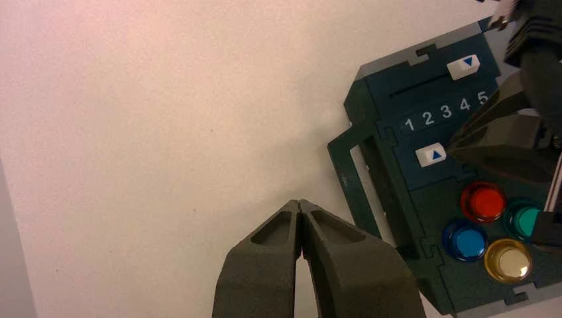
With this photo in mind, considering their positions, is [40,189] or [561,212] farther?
[40,189]

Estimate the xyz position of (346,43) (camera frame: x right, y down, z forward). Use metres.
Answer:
(0.075, -0.132, 0.323)

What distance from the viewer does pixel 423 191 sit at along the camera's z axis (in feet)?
0.738

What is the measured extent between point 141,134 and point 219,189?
0.116m

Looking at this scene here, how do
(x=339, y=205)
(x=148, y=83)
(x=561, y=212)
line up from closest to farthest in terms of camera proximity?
(x=561, y=212), (x=339, y=205), (x=148, y=83)

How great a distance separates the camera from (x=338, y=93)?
1.054 feet

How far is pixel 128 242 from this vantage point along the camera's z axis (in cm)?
33.8

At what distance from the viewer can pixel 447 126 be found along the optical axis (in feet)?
0.740

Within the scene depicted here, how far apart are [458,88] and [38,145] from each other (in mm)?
465

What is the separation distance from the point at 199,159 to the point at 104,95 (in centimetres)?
14.7

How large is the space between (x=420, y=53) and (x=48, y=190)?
1.431ft

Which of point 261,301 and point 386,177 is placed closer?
point 261,301

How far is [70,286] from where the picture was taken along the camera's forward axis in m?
0.343

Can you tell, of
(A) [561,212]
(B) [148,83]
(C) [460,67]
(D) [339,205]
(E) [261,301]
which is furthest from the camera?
(B) [148,83]

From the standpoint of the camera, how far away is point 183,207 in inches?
13.10

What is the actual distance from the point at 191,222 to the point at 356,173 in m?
0.201

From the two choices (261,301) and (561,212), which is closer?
(261,301)

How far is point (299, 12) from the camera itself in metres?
0.330

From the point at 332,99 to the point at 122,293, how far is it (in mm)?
332

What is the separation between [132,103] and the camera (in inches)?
13.61

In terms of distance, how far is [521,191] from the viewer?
217 mm

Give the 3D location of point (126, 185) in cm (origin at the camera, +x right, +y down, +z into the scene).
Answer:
(-18.4, 3.0, 34.1)

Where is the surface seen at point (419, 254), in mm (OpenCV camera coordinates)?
(109, 74, 223)
